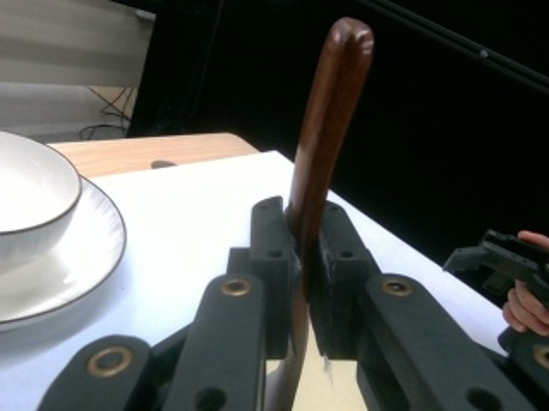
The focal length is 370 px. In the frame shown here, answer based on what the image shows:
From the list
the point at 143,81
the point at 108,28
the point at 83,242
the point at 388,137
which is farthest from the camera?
the point at 108,28

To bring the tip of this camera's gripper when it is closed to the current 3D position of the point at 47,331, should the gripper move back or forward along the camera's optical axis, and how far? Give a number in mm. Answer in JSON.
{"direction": "forward", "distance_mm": 120}

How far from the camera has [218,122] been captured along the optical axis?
1.64m

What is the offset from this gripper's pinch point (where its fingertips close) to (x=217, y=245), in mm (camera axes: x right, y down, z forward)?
(-66, 36, 276)

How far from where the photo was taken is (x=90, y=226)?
300 mm

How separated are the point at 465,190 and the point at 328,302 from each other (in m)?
1.23

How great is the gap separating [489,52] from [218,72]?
96.8 cm

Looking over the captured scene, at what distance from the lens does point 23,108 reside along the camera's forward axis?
1607mm

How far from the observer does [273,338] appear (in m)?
0.08

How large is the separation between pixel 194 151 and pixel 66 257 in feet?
1.16

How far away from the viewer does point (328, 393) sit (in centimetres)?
29.7

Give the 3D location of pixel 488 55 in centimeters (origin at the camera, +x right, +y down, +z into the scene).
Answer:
(59.4, -41.9, 105.4)

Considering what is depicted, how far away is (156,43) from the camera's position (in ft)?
4.30

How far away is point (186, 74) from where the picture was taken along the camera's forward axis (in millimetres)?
1481

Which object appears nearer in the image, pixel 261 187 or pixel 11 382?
pixel 11 382

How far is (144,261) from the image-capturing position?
1.059 feet

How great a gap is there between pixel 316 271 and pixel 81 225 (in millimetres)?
271

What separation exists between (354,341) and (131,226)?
1.024 ft

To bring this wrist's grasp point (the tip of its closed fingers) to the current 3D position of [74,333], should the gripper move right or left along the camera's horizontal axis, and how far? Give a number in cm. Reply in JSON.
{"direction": "left", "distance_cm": 13.9}

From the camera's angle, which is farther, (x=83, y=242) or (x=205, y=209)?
(x=205, y=209)

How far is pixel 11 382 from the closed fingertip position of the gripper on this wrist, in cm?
19.9

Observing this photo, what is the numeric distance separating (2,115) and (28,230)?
168.8cm

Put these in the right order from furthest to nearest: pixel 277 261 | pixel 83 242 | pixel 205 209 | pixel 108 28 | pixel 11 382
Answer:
pixel 108 28 > pixel 205 209 > pixel 83 242 > pixel 11 382 > pixel 277 261

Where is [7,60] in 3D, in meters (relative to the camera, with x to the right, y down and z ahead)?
(-0.960, -0.522, 1.281)

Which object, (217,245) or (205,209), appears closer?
(217,245)

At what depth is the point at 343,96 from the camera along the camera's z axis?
0.07 metres

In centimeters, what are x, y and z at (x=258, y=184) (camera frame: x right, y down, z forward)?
(-2.5, -3.2, 55.9)
